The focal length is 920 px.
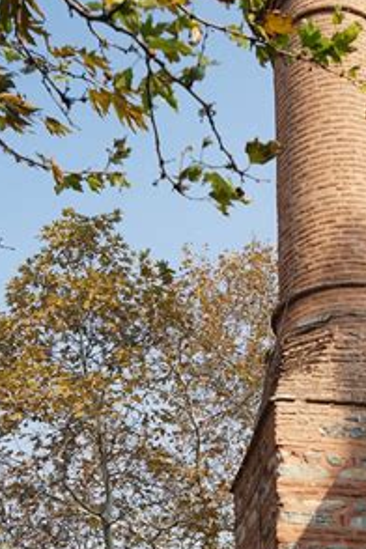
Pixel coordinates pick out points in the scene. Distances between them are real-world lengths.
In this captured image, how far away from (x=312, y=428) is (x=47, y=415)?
613 cm

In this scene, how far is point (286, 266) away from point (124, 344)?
510 centimetres

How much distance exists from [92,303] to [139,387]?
52.6 inches

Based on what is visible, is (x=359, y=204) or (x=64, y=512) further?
(x=64, y=512)

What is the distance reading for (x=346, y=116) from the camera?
8.80m

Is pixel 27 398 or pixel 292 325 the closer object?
pixel 292 325

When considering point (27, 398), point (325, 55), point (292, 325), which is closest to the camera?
point (325, 55)

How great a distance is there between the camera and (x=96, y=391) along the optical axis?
483 inches

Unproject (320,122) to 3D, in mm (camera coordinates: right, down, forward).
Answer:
(1297, -1412, 8819)

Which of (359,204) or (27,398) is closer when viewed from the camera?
(359,204)

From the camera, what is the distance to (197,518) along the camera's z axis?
1232 cm

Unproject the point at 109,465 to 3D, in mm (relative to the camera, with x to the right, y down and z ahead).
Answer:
(-1015, 2622, 12474)

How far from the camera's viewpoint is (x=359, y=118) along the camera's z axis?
8842 mm

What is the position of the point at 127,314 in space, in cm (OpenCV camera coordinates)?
(-78, 59, 1320)

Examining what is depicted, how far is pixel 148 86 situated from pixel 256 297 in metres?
12.6

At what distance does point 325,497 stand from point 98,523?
6.39m

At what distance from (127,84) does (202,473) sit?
32.6 ft

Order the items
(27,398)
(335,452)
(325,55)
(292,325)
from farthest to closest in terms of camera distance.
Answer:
(27,398)
(292,325)
(335,452)
(325,55)

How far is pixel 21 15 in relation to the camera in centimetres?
366

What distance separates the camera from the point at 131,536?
40.7 feet

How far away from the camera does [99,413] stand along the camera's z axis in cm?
1229

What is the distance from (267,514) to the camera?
265 inches

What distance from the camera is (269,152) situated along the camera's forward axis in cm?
364
